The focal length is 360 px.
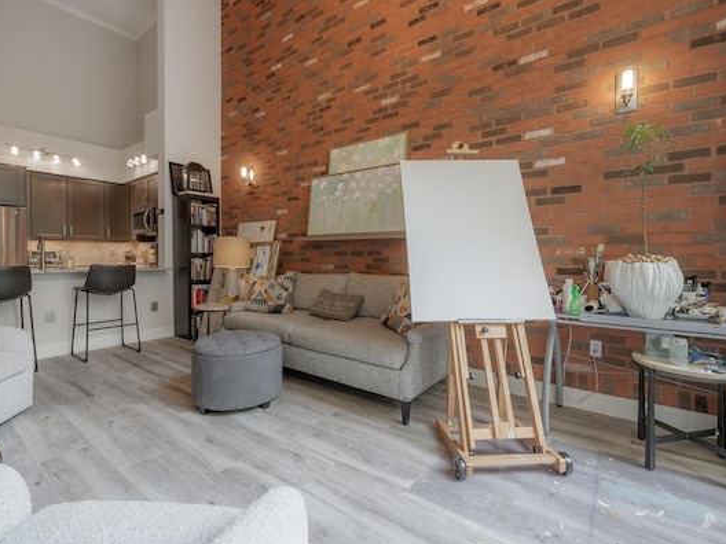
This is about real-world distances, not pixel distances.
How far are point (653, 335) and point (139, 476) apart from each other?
272 centimetres

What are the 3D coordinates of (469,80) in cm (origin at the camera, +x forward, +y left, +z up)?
(285, -86, 154)

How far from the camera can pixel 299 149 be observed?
4.06 metres

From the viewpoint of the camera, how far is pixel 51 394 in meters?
2.68

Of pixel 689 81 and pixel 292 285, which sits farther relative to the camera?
pixel 292 285

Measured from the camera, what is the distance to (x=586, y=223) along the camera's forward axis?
94.4 inches

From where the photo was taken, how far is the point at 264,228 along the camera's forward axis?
14.4ft

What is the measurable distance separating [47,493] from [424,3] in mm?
4074

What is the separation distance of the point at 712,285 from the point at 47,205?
291 inches

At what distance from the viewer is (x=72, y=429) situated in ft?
7.11

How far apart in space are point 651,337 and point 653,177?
99 cm

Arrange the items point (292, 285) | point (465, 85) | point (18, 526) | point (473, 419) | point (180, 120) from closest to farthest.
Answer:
point (18, 526), point (473, 419), point (465, 85), point (292, 285), point (180, 120)

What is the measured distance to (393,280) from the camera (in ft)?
10.3

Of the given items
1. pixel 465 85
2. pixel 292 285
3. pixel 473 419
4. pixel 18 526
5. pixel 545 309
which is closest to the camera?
pixel 18 526

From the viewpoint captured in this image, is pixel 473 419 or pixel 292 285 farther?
pixel 292 285

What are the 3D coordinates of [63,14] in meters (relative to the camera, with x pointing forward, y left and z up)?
(5.52, 4.58, 3.96)

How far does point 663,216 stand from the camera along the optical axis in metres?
2.15

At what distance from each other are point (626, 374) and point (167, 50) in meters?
5.75

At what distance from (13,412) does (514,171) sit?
11.1ft

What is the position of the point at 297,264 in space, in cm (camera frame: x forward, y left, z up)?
(411, 74, 9)

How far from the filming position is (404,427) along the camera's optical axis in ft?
7.24

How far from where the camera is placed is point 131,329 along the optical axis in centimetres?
421

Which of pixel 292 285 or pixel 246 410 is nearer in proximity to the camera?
pixel 246 410
